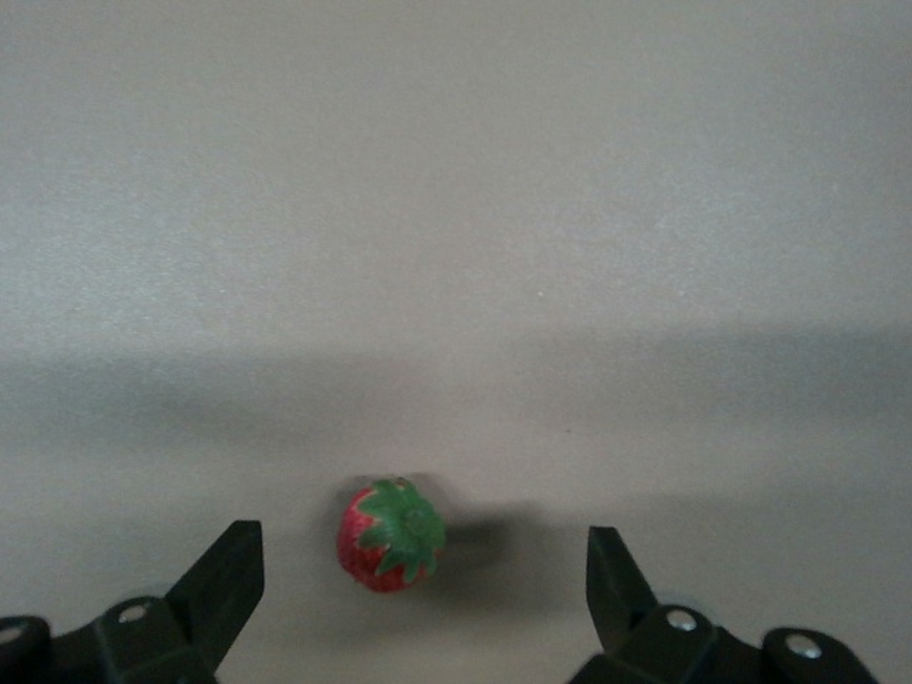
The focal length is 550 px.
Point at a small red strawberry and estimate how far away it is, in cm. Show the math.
Position in the image: (391, 537)
Edges: (353, 499), (424, 576)
Span in the image = sqrt((424 - 353)^2 + (576 - 499)^2) = 105 px
True span: about 3.0 cm
Distance from the camera = focal length * true span / span in the image = 550 * 3.0 / 105 = 15.7 cm
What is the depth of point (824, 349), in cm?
17.8
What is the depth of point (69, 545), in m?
0.181
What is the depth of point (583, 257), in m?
0.176
